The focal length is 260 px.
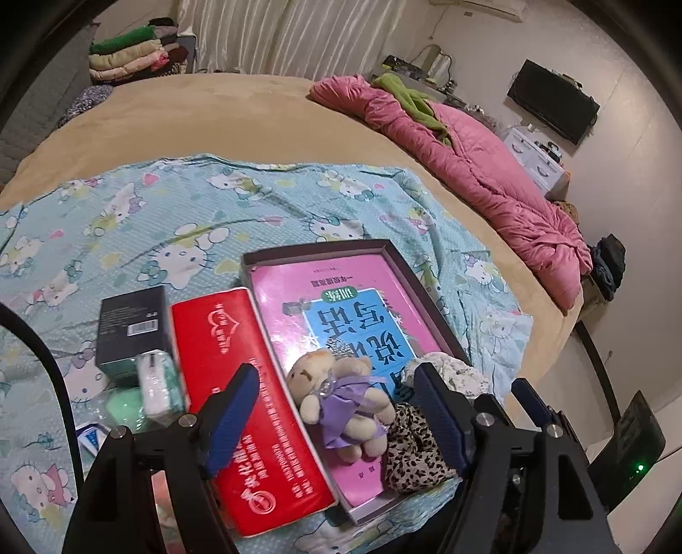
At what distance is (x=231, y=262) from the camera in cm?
31.8

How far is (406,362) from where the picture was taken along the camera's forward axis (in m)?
0.31

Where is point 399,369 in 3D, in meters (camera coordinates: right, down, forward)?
(0.072, 0.084, 0.297)

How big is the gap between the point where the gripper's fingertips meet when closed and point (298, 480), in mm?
83

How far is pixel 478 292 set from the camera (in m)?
0.44

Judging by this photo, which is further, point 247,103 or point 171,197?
point 247,103

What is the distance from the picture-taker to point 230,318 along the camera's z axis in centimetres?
18.2

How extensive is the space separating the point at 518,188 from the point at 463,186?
9.53 inches

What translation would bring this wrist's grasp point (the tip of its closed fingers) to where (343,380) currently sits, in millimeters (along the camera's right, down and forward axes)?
(4, 29, 65)

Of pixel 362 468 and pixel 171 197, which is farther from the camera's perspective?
pixel 171 197

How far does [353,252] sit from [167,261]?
0.855ft

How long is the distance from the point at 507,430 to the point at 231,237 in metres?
0.37

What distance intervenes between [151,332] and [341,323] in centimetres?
20.7

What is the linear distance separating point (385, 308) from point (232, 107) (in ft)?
2.66

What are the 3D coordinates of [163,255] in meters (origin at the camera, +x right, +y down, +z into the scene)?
(-0.232, -0.057, 0.289)

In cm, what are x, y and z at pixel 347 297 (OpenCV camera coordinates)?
(1.1, 0.0, 33.4)

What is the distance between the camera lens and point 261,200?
0.41 metres

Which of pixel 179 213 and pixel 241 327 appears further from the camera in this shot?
pixel 179 213

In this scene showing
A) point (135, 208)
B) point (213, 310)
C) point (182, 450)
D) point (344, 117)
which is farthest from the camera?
point (344, 117)

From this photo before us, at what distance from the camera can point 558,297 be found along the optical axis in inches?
21.70

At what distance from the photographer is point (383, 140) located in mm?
785

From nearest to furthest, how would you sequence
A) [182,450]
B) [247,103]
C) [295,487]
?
[182,450] < [295,487] < [247,103]

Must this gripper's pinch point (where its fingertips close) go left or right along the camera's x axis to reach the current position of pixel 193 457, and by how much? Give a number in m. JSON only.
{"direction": "left", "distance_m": 0.041}

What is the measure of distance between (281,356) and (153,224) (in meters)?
0.28

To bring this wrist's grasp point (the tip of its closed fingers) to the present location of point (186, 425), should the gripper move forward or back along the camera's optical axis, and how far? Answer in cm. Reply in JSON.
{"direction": "back", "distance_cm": 6.2}

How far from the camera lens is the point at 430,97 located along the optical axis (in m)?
1.04

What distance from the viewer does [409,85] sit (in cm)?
206.0
